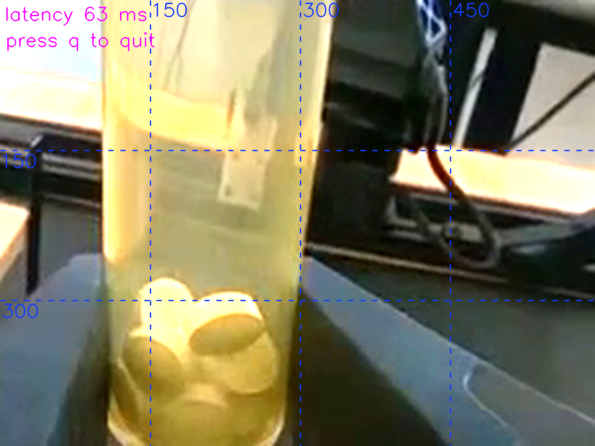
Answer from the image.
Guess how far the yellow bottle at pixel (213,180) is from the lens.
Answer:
About 8.5 cm.
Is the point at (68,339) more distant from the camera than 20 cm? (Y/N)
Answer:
N.
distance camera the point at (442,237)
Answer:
About 59.6 cm.
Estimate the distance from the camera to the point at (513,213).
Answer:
About 63.7 cm.
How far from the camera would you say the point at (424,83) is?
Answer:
About 55.1 cm.
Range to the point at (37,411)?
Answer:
About 6.5 cm.
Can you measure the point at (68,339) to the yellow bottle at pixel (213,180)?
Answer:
About 2.2 cm.
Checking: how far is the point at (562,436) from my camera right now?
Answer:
About 6.9 cm.
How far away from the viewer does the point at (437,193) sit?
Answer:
About 63.6 cm.
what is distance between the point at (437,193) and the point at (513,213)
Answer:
About 5.4 cm.
